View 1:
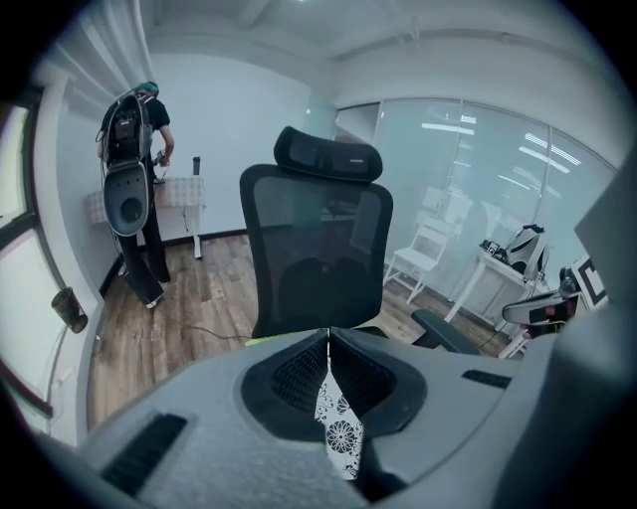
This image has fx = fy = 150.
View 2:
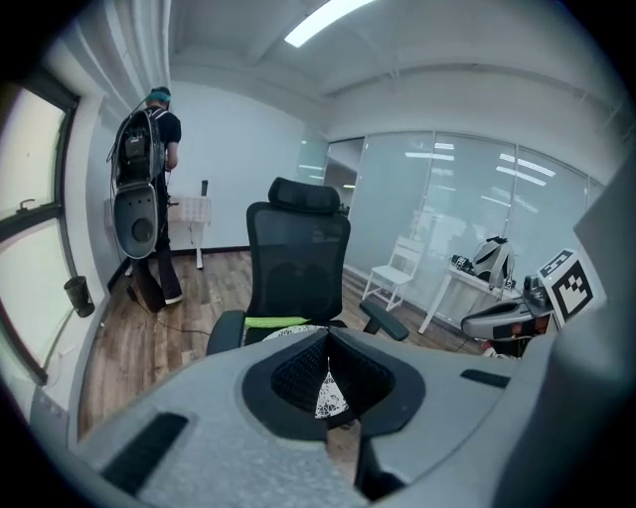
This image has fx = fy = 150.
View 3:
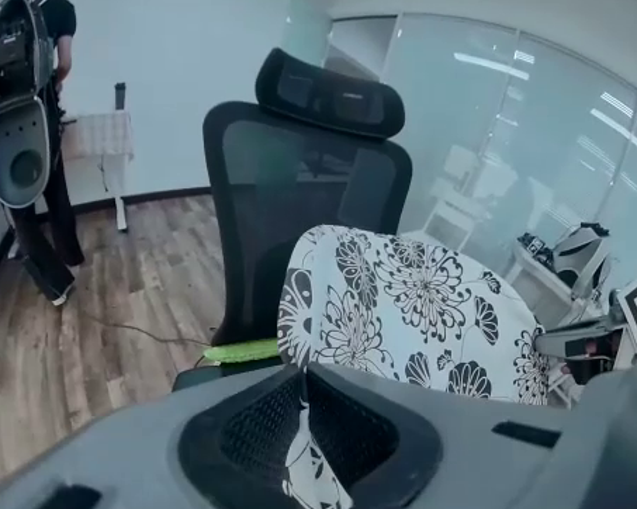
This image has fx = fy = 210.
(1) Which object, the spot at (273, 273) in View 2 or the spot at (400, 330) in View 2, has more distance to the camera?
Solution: The spot at (273, 273) in View 2
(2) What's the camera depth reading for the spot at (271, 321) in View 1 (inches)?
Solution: 16.1 inches
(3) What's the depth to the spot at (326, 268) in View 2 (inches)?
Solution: 28.9 inches
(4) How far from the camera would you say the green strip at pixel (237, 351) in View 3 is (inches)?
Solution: 17.7 inches
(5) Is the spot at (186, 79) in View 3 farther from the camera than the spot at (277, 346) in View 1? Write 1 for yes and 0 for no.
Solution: 1
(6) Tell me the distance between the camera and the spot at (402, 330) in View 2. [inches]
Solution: 18.1 inches
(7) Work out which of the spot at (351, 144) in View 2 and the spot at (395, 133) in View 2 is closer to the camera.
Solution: The spot at (395, 133) in View 2
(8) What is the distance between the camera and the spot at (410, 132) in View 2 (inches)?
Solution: 62.4 inches
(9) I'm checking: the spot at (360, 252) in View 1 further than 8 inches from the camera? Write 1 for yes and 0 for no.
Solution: 1
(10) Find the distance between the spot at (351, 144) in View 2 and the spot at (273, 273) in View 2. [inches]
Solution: 113.2 inches
